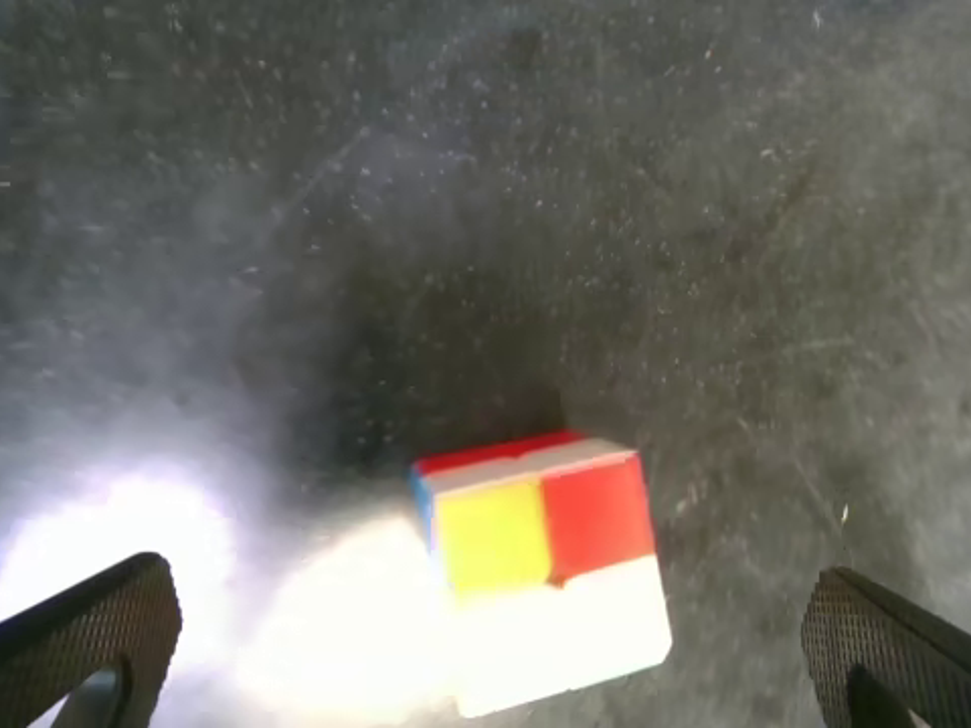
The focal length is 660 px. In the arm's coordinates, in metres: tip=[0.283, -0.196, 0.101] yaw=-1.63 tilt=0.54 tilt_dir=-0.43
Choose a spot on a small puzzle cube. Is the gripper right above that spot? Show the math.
Small puzzle cube: pixel (539, 573)
Where the gripper would land: (446, 505)
Error right in the picture ~ 0.022 m
Error up in the picture ~ -0.017 m
Picture right, in the arm's axes = (cos(yaw), sin(yaw)) = (cos(-1.63), sin(-1.63)) = (-0.059, -0.998)
Picture up, in the arm's axes = (-sin(yaw), cos(yaw)) = (0.998, -0.059)
Move = error right * picture right + error up * picture up = 0.022 * (-0.059, -0.998) + (-0.017) * (0.998, -0.059) = (-0.018, -0.021) m
Goal = tip + move = (0.283, -0.196) + (-0.018, -0.021) = (0.265, -0.217) m
Length of the move = sqrt((-0.018)**2 + (-0.021)**2) = 0.028 m
Lined up (within 0.02 m)? 0.028 >= 0.02, so no
